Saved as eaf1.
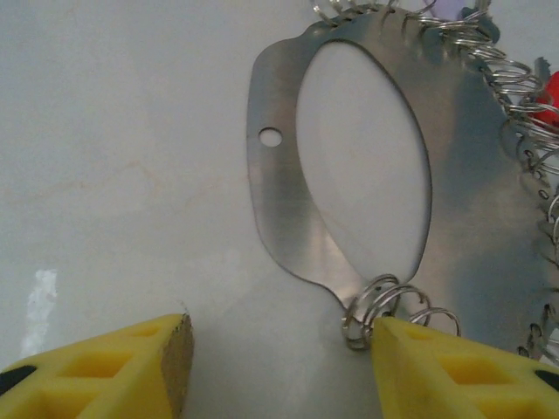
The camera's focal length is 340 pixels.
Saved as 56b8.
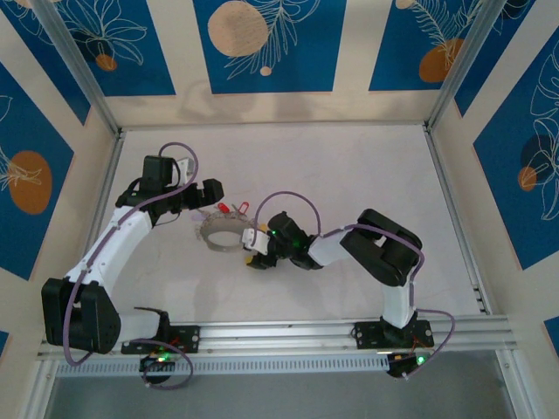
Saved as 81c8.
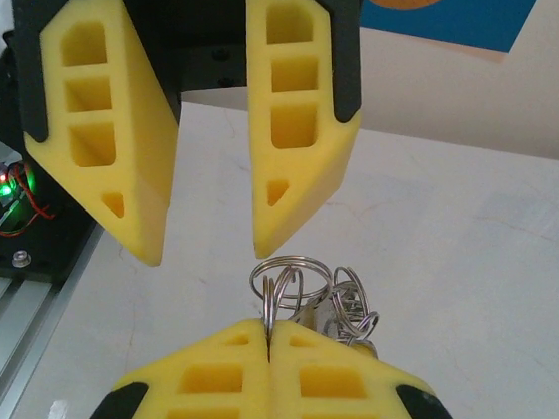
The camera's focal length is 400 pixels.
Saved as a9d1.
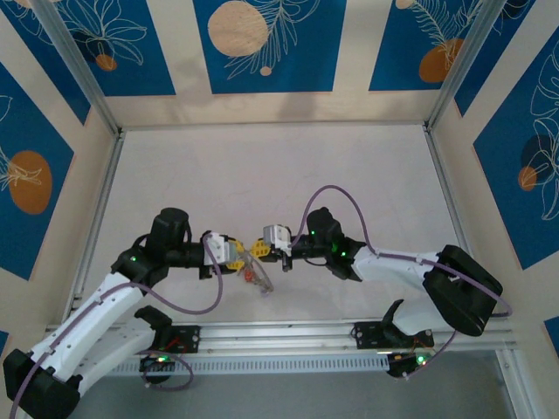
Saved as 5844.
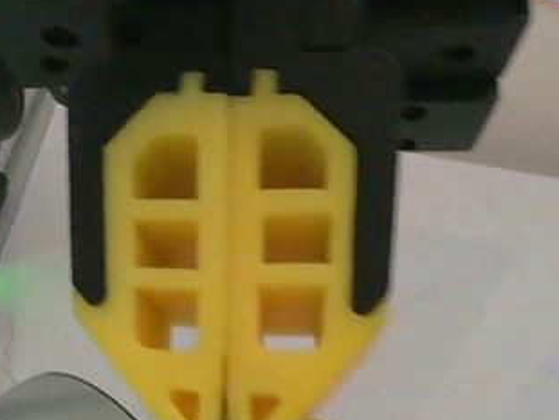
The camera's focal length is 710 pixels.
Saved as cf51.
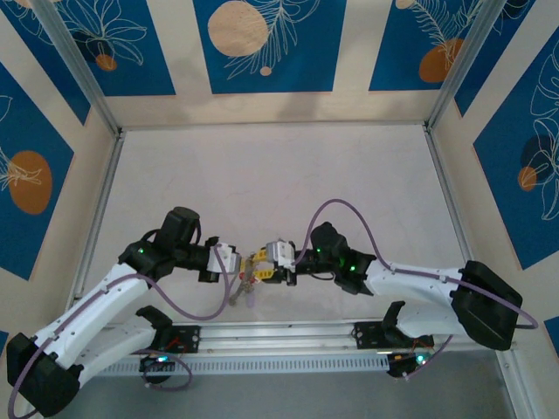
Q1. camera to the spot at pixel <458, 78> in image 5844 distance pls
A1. The spot at pixel <458, 78> in image 5844 sits about 15.0 centimetres away.

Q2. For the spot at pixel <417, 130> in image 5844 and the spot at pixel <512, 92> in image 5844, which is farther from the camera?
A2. That would be the spot at pixel <512, 92> in image 5844.

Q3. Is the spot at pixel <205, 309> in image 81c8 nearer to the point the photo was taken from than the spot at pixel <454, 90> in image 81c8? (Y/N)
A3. Y

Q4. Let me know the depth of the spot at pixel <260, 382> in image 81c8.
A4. Approximately 6.6 centimetres.

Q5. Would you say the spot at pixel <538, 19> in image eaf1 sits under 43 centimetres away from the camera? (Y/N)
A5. Y

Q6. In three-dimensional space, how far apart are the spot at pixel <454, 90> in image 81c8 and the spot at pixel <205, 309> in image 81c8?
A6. Approximately 53.6 centimetres.

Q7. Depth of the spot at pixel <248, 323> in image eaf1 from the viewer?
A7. Looks like 10.2 centimetres.

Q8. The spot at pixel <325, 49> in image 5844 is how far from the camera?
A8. Looks like 11.2 centimetres.

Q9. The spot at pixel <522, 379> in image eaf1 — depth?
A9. 6.2 centimetres from the camera.

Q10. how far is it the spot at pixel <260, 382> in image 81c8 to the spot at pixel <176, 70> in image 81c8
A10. That's roughly 11.3 centimetres.

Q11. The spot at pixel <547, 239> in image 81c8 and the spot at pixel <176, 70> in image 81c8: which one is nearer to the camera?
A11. The spot at pixel <176, 70> in image 81c8 is nearer the lens.

